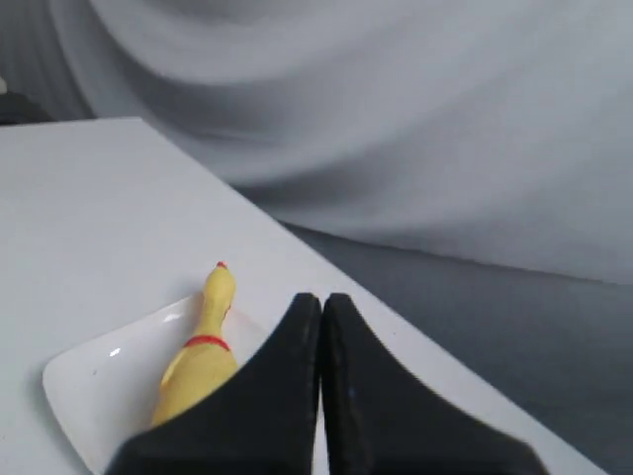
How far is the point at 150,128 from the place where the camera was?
3.701 ft

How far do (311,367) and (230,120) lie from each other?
994 millimetres

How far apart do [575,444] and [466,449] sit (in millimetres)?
964

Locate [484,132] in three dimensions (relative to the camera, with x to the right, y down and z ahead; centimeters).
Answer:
(26.9, -13.6, 77.9)

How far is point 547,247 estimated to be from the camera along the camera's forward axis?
782 mm

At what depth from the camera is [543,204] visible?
0.764 meters

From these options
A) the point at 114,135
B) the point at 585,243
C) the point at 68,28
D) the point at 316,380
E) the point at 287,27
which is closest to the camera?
the point at 316,380

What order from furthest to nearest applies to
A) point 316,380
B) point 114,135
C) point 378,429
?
1. point 114,135
2. point 316,380
3. point 378,429

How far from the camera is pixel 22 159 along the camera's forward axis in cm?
86.6

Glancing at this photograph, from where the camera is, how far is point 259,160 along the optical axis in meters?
1.036

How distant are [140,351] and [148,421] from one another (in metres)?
0.093

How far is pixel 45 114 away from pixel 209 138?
24.10 inches

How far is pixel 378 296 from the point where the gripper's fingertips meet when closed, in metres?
0.940

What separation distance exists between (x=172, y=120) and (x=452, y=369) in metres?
0.813

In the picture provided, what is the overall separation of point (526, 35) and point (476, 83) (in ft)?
0.311

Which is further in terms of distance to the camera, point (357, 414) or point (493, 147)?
point (493, 147)

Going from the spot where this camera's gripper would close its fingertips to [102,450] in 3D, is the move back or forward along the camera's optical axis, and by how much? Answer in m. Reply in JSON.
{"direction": "forward", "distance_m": 0.337}

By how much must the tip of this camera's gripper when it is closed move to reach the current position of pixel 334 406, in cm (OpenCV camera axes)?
(0.2, -0.2, -3.8)

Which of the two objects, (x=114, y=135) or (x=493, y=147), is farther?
(x=114, y=135)

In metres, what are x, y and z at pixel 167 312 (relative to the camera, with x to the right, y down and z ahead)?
(-0.189, 0.121, 0.627)

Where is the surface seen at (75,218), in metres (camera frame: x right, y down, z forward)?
(-0.370, 0.001, 0.758)

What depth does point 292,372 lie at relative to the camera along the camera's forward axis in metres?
0.079

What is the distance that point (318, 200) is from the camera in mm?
1004

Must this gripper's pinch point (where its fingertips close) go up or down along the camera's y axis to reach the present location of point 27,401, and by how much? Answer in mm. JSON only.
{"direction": "down", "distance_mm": 147}

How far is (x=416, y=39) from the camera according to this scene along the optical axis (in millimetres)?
778

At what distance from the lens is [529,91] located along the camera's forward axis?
2.366 feet

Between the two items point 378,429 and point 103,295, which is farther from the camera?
point 103,295
